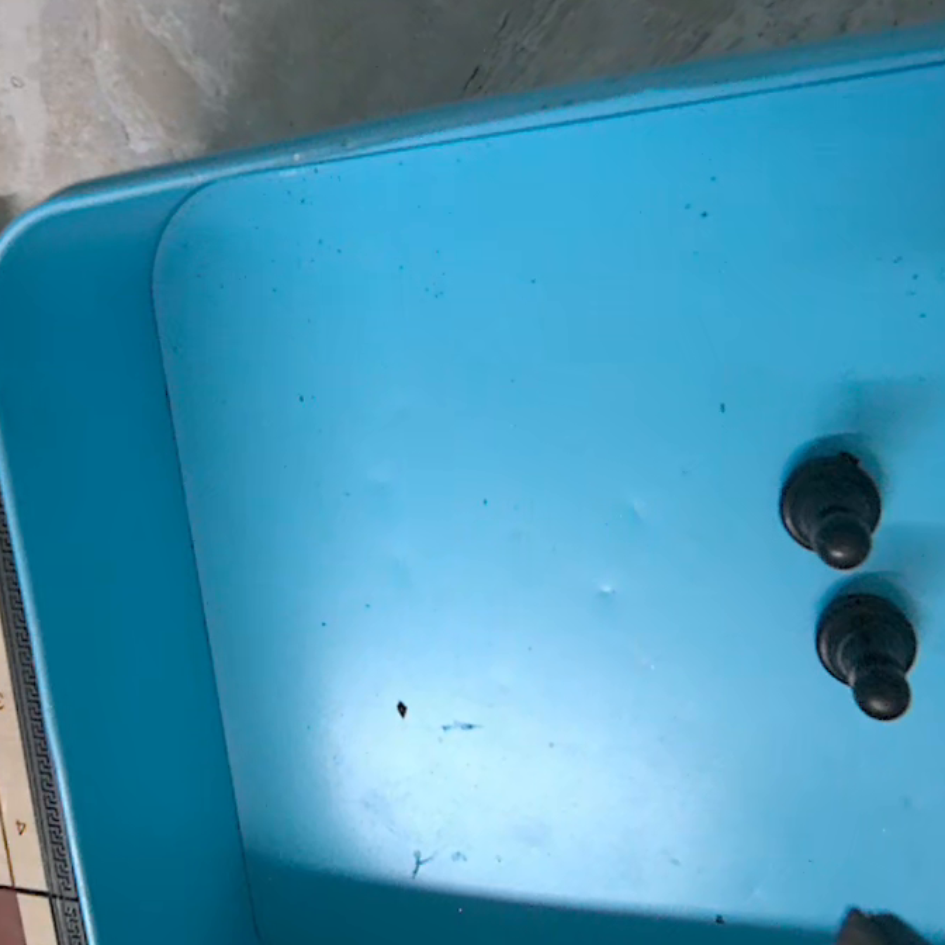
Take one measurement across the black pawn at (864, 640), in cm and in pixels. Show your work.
True size: about 2.1 cm
Edges: (831, 602), (910, 694)
Apparent size = sqrt((910 - 831)^2 + (694 - 602)^2) = 121 px
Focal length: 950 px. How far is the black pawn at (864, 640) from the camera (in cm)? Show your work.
Distance from the camera = focal length * true size / apparent size = 950 * 2.1 / 121 = 16.5 cm
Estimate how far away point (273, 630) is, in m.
0.209
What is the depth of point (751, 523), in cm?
17.2
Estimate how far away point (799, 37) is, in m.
0.155
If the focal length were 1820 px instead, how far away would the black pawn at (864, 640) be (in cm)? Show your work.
Distance from the camera = focal length * true size / apparent size = 1820 * 2.1 / 121 = 31.6 cm
